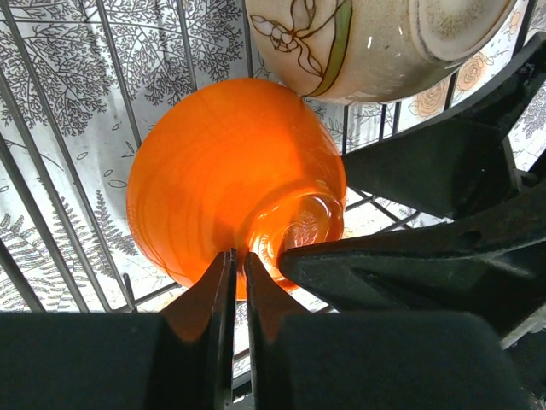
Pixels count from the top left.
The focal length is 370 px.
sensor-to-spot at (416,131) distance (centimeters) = 20.2
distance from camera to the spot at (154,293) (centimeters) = 23.5
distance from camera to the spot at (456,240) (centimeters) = 11.6
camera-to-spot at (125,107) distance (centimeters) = 17.2
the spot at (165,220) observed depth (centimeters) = 16.1
